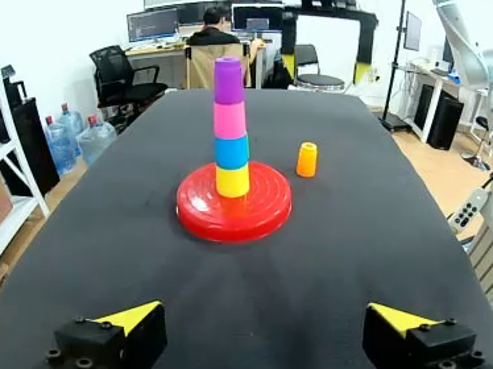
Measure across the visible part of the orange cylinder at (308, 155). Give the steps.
Real size: about 6.2 cm
Endpoints: (305, 177), (310, 142)
Size in pixels = sqrt((310 - 305)^2 + (177 - 142)^2) = 35 px
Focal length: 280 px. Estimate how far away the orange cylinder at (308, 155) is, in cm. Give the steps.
Distance from the camera = focal length * real size / size in pixels = 280 * 6.2 / 35 = 49.6 cm
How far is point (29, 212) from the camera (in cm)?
123.3
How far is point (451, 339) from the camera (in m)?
0.061
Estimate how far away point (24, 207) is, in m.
1.198
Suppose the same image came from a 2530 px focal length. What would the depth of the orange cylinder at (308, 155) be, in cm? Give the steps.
Distance from the camera = focal length * real size / size in pixels = 2530 * 6.2 / 35 = 448.2 cm
